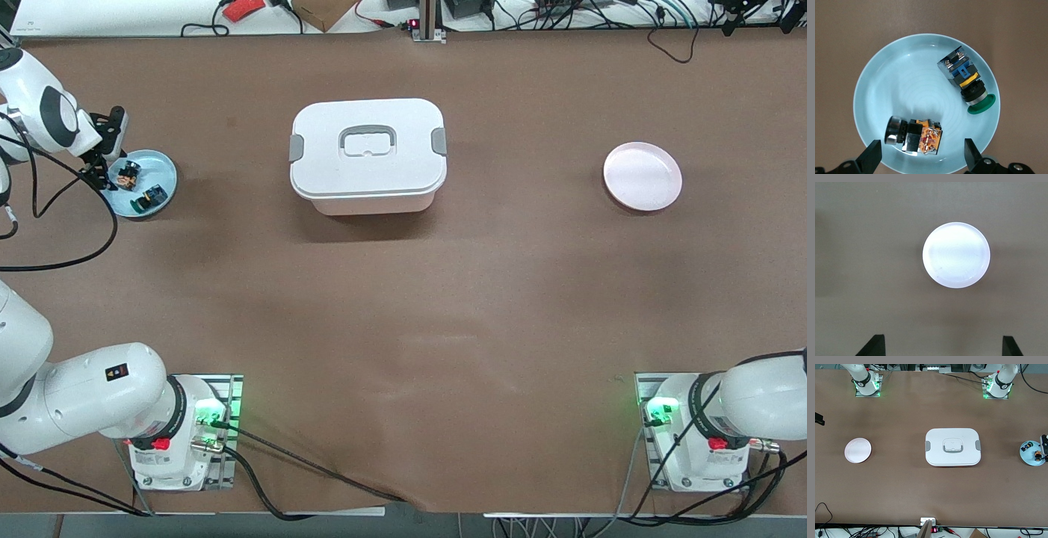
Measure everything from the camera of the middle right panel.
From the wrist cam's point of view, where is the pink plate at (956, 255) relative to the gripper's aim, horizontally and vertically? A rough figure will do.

right 0 in, up 2 in

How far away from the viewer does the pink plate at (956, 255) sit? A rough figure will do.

about 22 in

